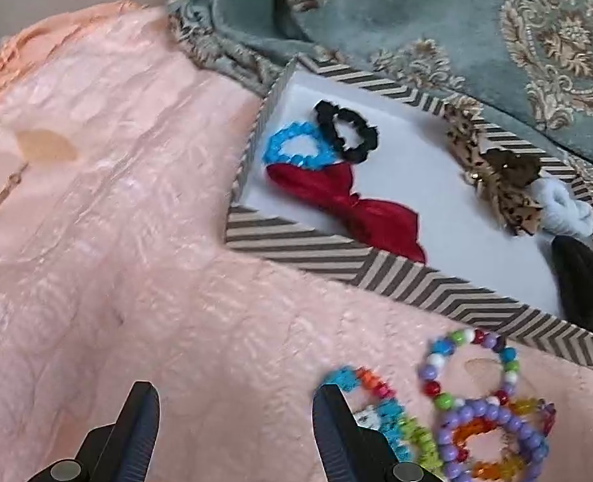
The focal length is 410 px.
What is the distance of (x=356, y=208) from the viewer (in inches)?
9.89

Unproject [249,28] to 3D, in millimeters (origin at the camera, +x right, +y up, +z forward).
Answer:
(-42, 232, 402)

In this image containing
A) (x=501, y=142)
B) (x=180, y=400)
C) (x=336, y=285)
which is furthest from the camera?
(x=501, y=142)

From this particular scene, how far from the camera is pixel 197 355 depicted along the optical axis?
185mm

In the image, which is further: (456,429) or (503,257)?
(503,257)

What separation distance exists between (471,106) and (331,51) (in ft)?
0.545

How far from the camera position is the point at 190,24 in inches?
15.39

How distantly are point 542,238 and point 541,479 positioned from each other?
0.218 metres

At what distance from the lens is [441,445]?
0.586 ft

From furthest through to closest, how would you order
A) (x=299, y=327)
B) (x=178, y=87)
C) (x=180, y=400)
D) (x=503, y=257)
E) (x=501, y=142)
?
(x=501, y=142) → (x=178, y=87) → (x=503, y=257) → (x=299, y=327) → (x=180, y=400)

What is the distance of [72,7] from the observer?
0.467 metres

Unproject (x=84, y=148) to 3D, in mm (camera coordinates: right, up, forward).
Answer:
(-156, 75, 277)

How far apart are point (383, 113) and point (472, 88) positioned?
134 mm

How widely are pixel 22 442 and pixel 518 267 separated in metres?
0.342

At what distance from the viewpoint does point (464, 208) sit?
0.319 m

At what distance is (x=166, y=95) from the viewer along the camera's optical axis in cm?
33.7

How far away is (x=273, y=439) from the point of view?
0.167m

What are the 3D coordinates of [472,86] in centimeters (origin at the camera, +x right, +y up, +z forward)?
(20.4, 17.9, 41.8)

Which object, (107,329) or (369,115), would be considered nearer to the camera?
(107,329)

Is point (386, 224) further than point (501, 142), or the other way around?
point (501, 142)

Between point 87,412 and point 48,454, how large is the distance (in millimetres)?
27

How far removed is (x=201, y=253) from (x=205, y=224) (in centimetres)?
2.5

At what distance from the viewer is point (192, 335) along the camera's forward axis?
0.191m
